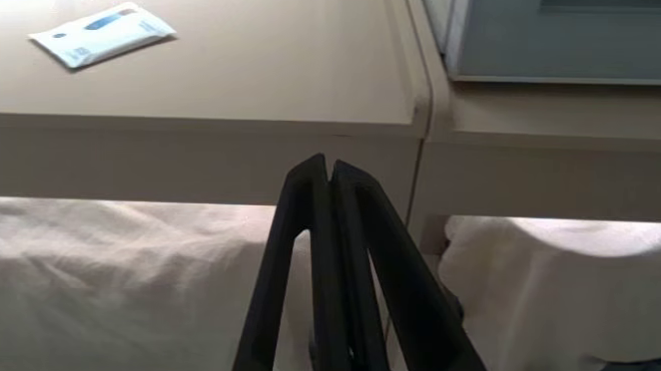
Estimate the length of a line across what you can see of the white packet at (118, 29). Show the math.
Actual size ≈ 12.1 cm
Edges: (51, 52), (157, 17)
Size in pixels = √((157 − 51)² + (52 − 17)²) = 112 px
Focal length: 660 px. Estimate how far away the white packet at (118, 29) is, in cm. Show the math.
Distance from the camera = focal length × actual size / size in pixels = 660 × 12.1 / 112 = 71.3 cm
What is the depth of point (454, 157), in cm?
58.5
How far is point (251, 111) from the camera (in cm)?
57.6
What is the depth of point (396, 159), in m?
0.591
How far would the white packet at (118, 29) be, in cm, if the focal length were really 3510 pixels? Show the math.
Distance from the camera = focal length × actual size / size in pixels = 3510 × 12.1 / 112 = 379.2 cm
